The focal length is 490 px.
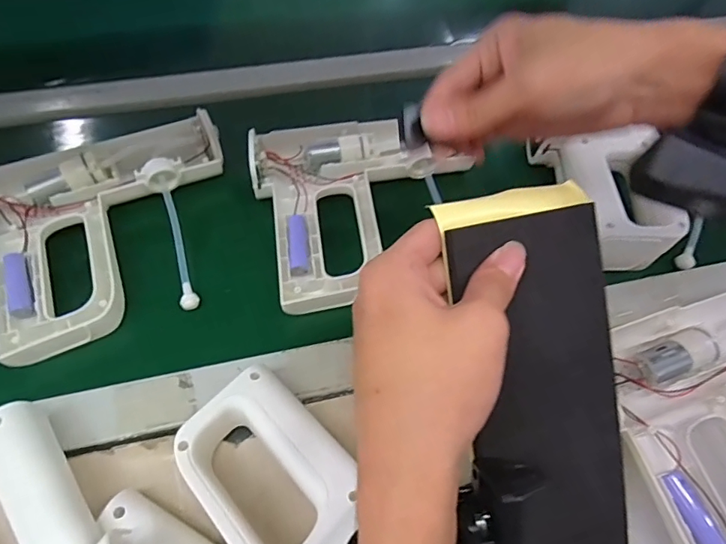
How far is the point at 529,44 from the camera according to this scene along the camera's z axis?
0.26m

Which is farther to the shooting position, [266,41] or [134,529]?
[266,41]

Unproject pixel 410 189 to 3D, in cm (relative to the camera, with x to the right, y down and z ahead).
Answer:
(4.7, -8.1, 48.4)

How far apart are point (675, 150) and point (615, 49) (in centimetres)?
6.0

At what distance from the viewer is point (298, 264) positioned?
0.40 meters

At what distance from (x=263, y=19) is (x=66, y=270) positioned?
0.85m

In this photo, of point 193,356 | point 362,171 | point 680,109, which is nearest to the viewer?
point 680,109

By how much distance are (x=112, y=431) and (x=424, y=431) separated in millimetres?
251

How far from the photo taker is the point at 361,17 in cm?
107.5

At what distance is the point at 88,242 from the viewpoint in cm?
39.8

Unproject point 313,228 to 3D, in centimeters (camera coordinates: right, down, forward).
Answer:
(-4.3, -3.7, 41.6)

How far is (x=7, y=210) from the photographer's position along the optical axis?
16.01 inches

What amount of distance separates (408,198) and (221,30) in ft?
2.53

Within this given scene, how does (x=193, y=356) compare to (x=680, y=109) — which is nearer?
(x=680, y=109)

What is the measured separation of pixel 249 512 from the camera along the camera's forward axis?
0.33 meters

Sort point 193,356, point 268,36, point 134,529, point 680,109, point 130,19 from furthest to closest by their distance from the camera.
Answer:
1. point 268,36
2. point 130,19
3. point 193,356
4. point 134,529
5. point 680,109

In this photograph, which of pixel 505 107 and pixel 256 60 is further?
pixel 256 60

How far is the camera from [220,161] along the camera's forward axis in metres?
0.45

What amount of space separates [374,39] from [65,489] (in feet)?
3.50

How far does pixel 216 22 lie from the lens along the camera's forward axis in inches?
39.82

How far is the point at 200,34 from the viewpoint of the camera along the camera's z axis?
1013 mm

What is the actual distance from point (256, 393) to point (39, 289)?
0.20 m

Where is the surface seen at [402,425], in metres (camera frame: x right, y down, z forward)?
(0.014, 0.056, 0.177)
